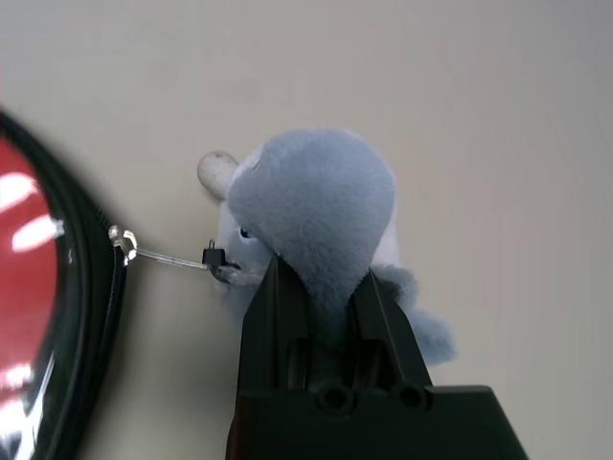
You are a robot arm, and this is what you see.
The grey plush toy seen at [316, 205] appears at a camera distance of 11.2 cm.
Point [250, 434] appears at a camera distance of 6.1 cm.
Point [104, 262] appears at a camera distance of 16.3 cm.
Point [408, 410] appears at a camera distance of 6.6 cm.
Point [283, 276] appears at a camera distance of 10.7 cm.
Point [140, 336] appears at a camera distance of 19.6 cm.
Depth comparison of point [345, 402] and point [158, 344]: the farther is point [158, 344].
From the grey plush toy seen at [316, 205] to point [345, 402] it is 5.9 cm.
